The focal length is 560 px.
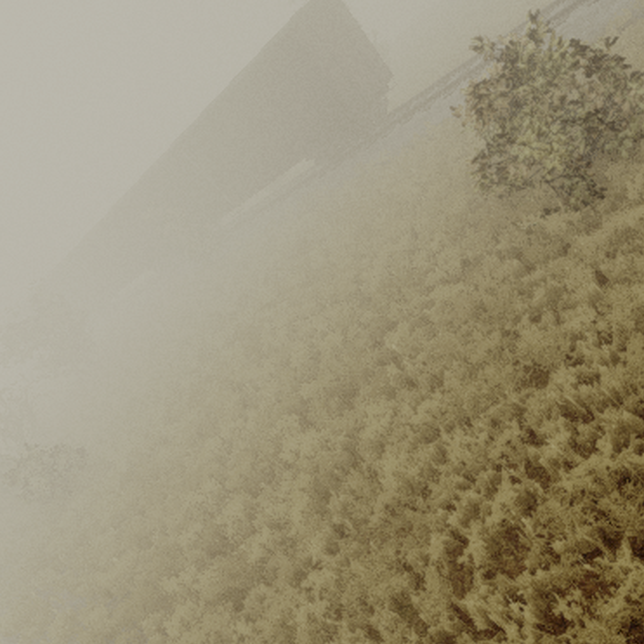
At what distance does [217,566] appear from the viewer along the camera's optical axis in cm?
887

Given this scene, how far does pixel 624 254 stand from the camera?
307 inches

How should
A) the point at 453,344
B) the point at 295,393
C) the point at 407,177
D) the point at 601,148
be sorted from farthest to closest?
1. the point at 407,177
2. the point at 295,393
3. the point at 601,148
4. the point at 453,344

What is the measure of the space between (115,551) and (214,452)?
3238 mm

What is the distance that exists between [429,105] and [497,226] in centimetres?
1111

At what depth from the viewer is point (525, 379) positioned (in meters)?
7.00

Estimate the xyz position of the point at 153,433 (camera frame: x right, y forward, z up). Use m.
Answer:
(-4.58, 15.80, -3.12)

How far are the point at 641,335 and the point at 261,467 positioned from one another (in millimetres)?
6852

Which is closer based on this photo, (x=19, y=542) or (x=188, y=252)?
(x=19, y=542)

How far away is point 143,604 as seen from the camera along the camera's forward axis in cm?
986

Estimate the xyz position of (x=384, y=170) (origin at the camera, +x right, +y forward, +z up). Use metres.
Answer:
(2.16, 18.83, 4.97)

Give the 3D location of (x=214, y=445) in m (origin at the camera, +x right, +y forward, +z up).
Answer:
(-2.29, 12.23, -2.70)

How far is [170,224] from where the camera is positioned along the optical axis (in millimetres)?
28808

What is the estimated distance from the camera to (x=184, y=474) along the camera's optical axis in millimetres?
12498

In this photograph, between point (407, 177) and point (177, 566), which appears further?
point (407, 177)

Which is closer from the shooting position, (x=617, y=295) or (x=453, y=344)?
(x=617, y=295)

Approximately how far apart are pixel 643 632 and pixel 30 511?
1982 centimetres

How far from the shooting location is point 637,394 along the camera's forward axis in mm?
5823

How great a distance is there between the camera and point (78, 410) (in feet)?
90.7

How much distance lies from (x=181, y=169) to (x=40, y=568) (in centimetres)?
1924

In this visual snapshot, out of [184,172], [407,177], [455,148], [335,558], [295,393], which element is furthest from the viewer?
[184,172]

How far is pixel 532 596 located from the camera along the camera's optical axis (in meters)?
4.80

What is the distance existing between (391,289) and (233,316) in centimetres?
882
